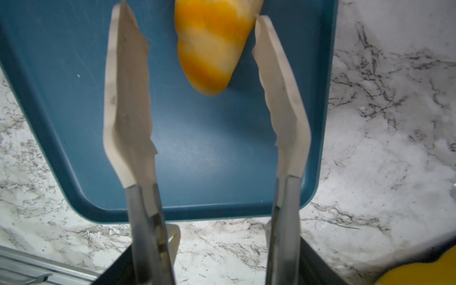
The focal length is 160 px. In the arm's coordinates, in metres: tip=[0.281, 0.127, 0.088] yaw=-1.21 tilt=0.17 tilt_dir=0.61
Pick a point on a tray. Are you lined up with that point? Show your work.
Tray: pixel (214, 135)
Going straight down, the gripper lands at: (222, 167)
Gap right in the image ≈ -0.007 m
Gap up in the image ≈ 0.032 m
Image right, in the arm's axes = (cos(yaw), sin(yaw)) = (cos(-1.21), sin(-1.21)) = (0.353, -0.936)
Image up, in the arm's axes = (-sin(yaw), cos(yaw)) = (0.936, 0.353)
Move = gap right * image right + gap up * image up = -0.007 * (0.353, -0.936) + 0.032 * (0.936, 0.353) = (0.027, 0.018) m
Target = tip + move = (0.281, 0.127) + (0.027, 0.018) = (0.308, 0.145) m
Length of the move = sqrt(0.027^2 + 0.018^2) = 0.032 m
Lined up (within 0.02 m)? 0.032 >= 0.02, so no
